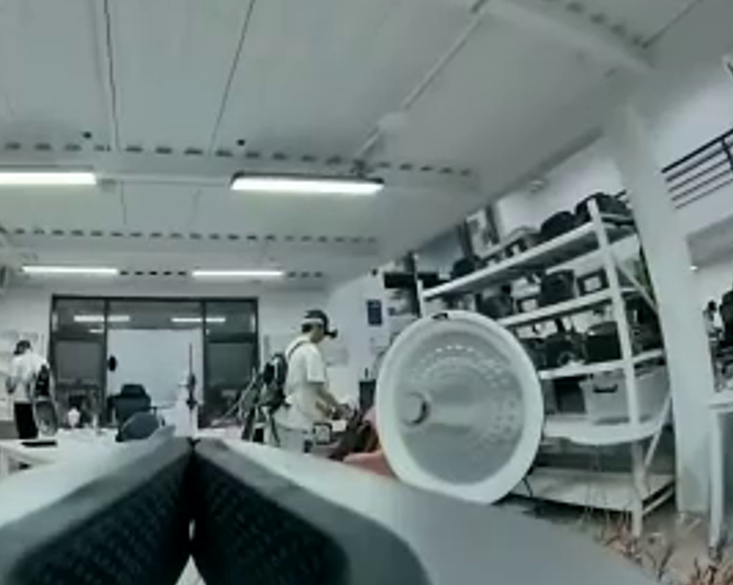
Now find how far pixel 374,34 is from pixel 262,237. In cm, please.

~301.7 cm

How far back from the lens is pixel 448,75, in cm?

Pixel 448,75 sits about 256.0 cm away.

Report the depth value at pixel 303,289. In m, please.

About 5.031 m from the camera.

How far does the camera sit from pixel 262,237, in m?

4.690 m.

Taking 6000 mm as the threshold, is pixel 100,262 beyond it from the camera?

Nope.

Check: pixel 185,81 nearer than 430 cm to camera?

Yep.

